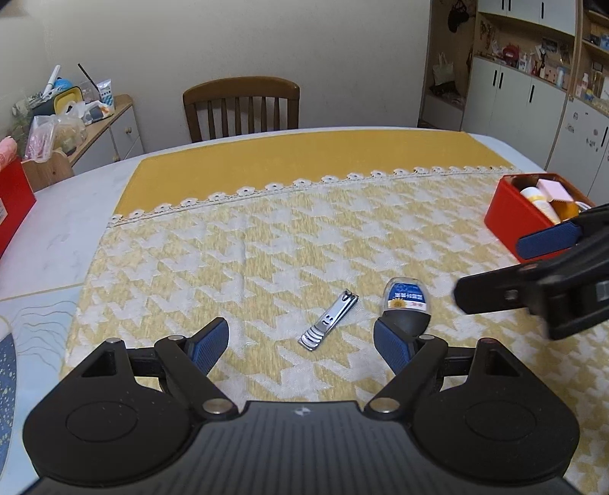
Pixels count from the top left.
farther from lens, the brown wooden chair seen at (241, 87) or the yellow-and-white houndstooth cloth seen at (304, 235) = brown wooden chair
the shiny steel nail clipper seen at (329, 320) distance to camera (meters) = 0.202
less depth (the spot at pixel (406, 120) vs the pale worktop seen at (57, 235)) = pale worktop seen at (57, 235)
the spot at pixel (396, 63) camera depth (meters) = 1.017
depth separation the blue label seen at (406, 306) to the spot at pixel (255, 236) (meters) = 0.081
